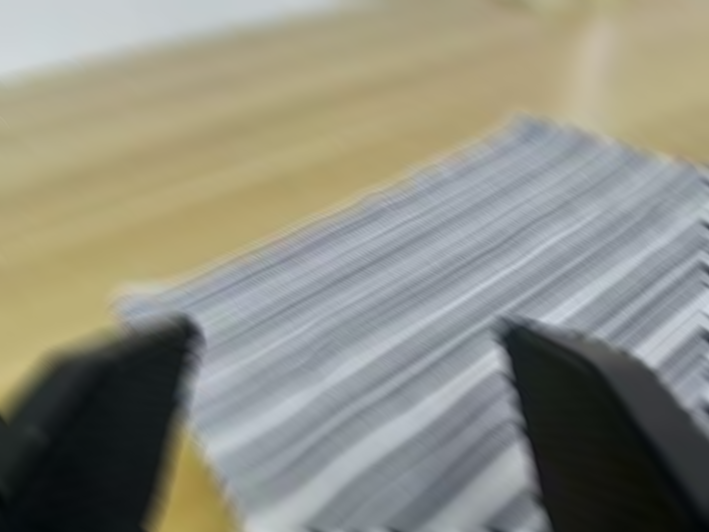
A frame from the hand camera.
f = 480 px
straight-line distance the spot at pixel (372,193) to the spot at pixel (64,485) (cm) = 25
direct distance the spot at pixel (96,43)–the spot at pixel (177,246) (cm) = 43
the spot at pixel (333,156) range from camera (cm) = 34
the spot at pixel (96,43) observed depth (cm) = 56
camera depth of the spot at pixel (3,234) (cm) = 29
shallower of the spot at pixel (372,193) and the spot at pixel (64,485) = spot at pixel (64,485)
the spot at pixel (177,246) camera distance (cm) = 27
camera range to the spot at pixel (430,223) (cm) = 26
